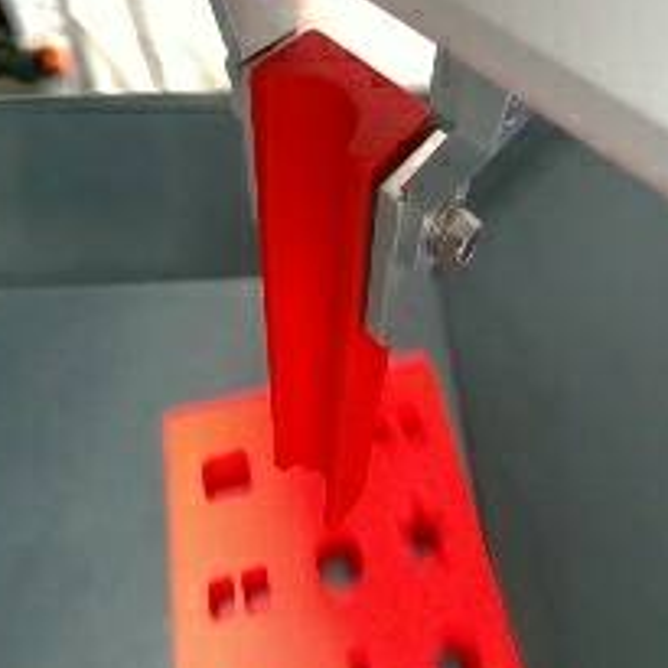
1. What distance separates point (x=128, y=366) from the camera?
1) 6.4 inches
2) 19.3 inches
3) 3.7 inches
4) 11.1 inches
2) 19.3 inches
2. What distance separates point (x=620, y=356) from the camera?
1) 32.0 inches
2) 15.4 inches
2) 15.4 inches
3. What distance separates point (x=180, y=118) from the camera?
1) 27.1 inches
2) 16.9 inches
2) 16.9 inches
